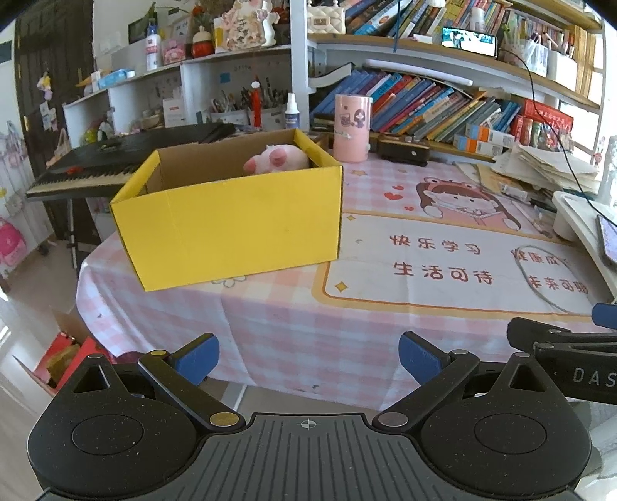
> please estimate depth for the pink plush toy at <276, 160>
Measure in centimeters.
Approximately 31.8 centimeters.
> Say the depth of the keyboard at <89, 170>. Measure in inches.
Approximately 27.7 inches.
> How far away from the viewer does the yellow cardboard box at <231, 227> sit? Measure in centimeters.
Approximately 27.4 centimeters.
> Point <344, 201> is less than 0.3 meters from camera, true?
No.
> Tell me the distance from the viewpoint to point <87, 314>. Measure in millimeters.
Approximately 385 millimeters.
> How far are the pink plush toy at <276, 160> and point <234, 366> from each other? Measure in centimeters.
Approximately 27.9 centimeters.
